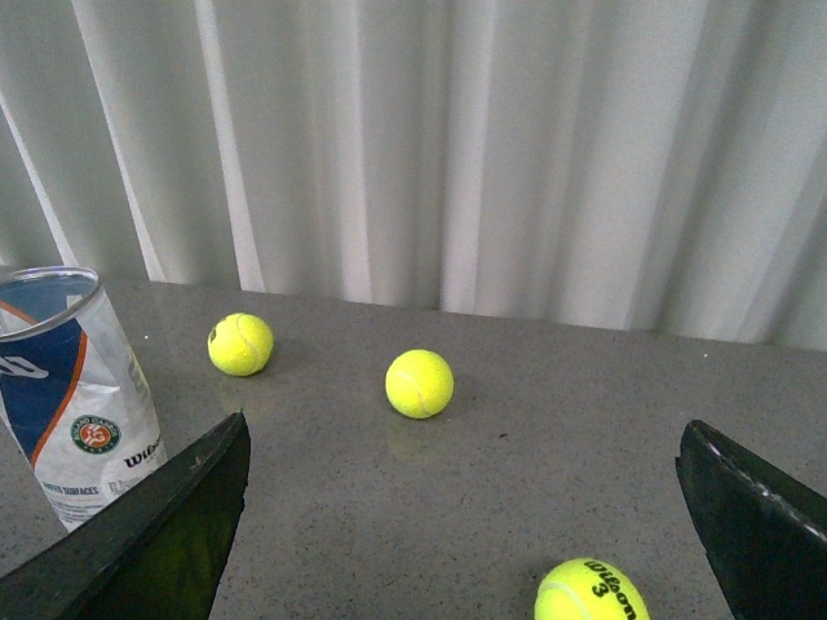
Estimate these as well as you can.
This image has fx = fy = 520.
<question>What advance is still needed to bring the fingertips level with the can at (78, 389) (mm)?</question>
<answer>Something like 154 mm.</answer>
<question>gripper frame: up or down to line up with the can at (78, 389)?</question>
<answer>Move the gripper down.</answer>
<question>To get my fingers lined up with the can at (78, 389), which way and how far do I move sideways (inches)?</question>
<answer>7.9 in left, approximately.</answer>
